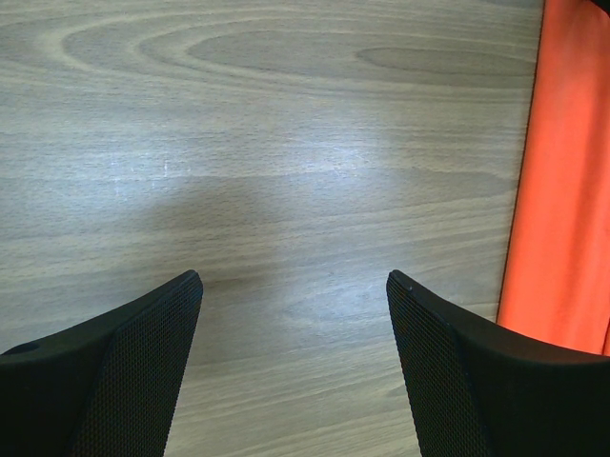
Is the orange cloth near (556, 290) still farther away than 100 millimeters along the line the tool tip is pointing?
No
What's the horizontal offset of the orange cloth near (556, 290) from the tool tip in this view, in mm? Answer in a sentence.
The lateral shift required before the jaws line up with the orange cloth near (556, 290) is 195 millimeters right.
